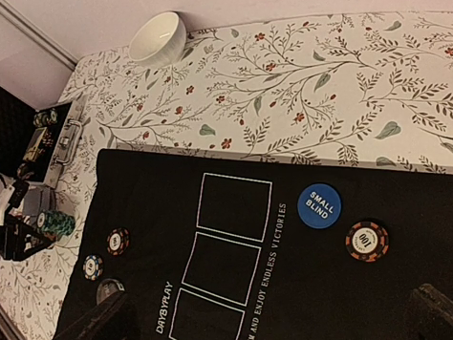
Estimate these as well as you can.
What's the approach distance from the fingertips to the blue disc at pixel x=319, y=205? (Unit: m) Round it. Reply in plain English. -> To be level with the blue disc at pixel x=319, y=205, the gripper must still advance 0.22 m.
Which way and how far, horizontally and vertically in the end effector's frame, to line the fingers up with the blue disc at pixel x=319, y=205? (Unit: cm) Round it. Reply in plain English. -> To center the blue disc at pixel x=319, y=205 on the tool axis, the gripper moves 5 cm to the right and 12 cm down.
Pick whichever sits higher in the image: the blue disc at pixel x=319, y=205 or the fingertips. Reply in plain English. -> In the image, the blue disc at pixel x=319, y=205 appears higher than the fingertips.
